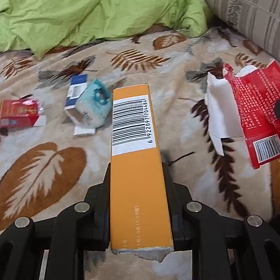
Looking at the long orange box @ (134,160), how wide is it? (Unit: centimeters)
About 2.4 cm across.
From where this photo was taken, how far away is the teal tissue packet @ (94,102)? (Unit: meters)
0.302 m or so.
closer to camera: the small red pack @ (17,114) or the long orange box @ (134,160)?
Pretty sure it's the long orange box.
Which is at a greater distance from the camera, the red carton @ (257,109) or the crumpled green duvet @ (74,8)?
The more distant is the crumpled green duvet.
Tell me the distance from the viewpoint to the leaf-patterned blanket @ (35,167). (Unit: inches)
It's about 9.6 in away.
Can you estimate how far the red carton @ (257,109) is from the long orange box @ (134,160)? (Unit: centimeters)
Estimated: 11.8 cm.
